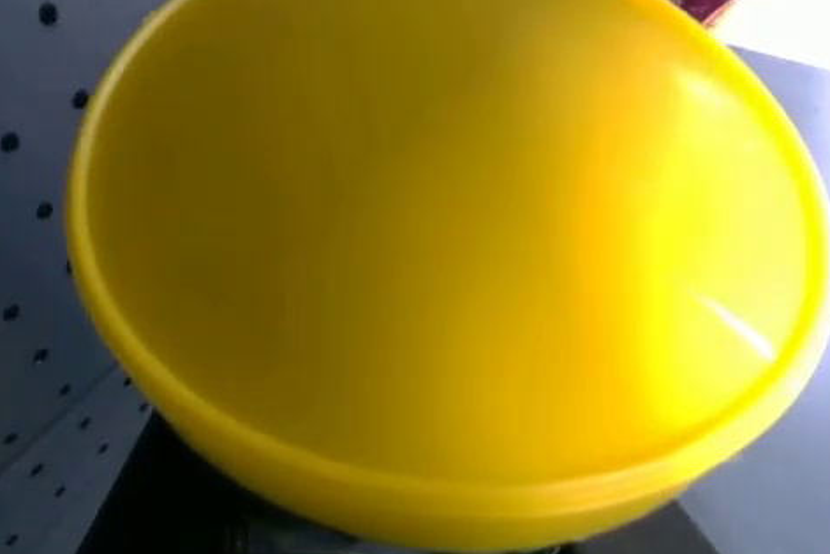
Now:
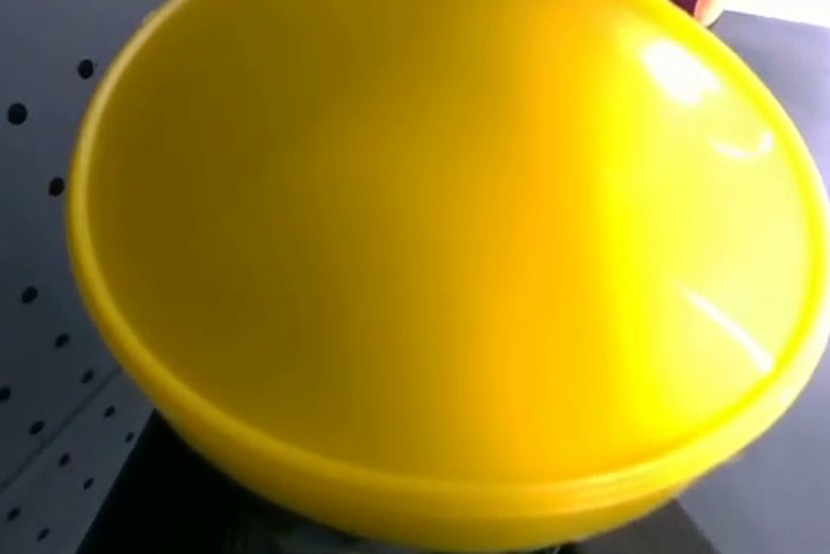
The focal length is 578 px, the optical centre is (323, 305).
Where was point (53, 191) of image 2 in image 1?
[42, 214]
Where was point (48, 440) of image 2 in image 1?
[22, 450]
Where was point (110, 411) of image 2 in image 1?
[85, 423]
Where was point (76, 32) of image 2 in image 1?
[70, 66]
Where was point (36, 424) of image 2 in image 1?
[10, 435]
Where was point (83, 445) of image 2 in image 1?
[55, 455]
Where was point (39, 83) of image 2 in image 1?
[31, 114]
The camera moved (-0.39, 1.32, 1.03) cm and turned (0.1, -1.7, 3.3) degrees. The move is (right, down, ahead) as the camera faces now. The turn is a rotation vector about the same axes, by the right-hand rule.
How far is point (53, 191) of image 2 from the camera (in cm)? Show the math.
Same point in image 1: (42, 214)
Lens distortion: small
Without the rotation = (42, 214) rotated by (-0.1, 1.7, -3.3) degrees = (58, 232)
Disparity in y = 232 − 191 = 41 px
Pixels from centre = 232 − 305 = -73 px
Depth = (focal length × move down − pixels from centre × move ahead) / disparity = (578 × 1.32 − (-73) × 1.03) / 41 = (762.96 − (-75.19)) / 41 = 838.15 / 41 = 20.4 cm
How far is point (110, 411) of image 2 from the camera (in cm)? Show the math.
Same point in image 1: (85, 423)
Lens distortion: small
Without the rotation = (85, 423) rotated by (-0.1, 1.7, -3.3) degrees = (112, 436)
Disparity in y = 436 − 411 = 25 px
Pixels from centre = 436 − 305 = 131 px
Depth = (focal length × move down − pixels from centre × move ahead) / disparity = (578 × 1.32 − 131 × 1.03) / 25 = (762.96 − 134.93) / 25 = 628.03 / 25 = 25.1 cm
